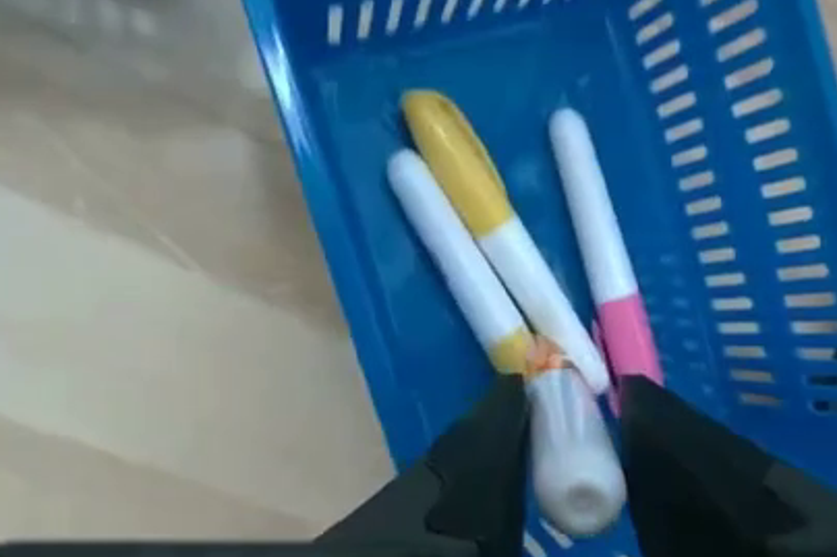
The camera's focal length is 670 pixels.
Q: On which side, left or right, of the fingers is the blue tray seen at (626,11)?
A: right
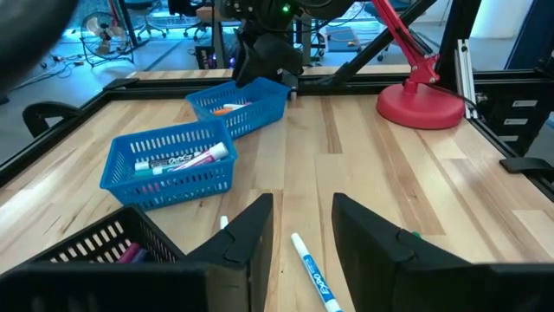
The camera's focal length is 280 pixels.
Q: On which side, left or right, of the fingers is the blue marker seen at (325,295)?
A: right
